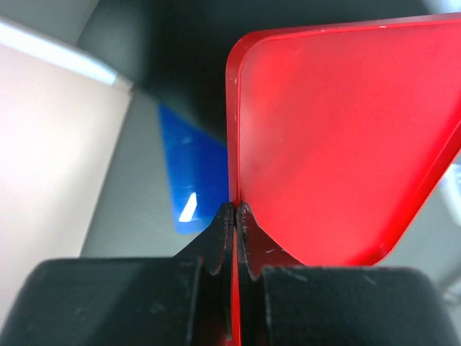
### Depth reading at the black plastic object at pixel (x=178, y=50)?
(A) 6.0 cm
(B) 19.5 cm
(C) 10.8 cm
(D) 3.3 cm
(B)

